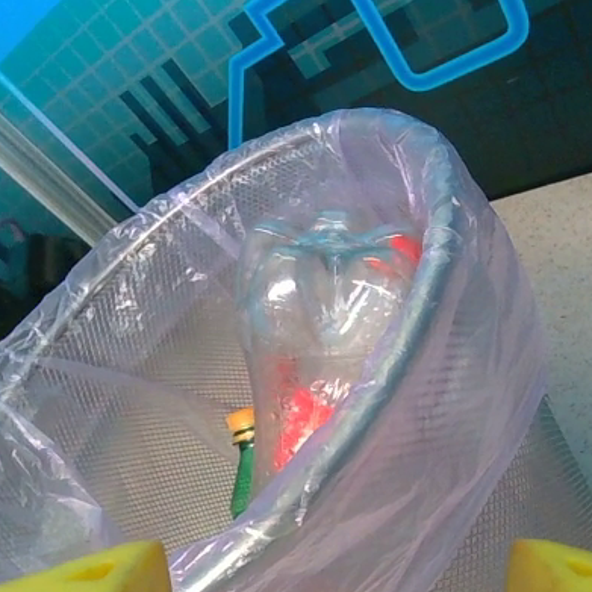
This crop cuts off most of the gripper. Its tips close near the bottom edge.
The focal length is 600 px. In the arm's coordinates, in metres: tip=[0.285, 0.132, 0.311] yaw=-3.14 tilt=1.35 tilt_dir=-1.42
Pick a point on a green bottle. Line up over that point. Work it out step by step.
Green bottle: at (239, 421)
Going straight down, the gripper lands: below the picture
Offset right in the picture ≈ -0.163 m
Offset up in the picture ≈ 0.212 m
Picture right, in the arm's axes = (cos(yaw), sin(yaw)) = (cos(-3.14), sin(-3.14)) = (-1.000, -0.002)
Picture up, in the arm's axes = (-sin(yaw), cos(yaw)) = (0.002, -1.000)
Move = offset right · picture right + offset up · picture up = -0.163 · (-1.000, -0.002) + 0.212 · (0.002, -1.000) = (0.163, -0.212) m
Target = tip + move = (0.285, 0.132) + (0.163, -0.212) = (0.448, -0.080) m
Distance to move = √(0.163² + (-0.212)²) = 0.267 m
Already lined up (within 0.02 m)? 0.267 ≥ 0.02, so no
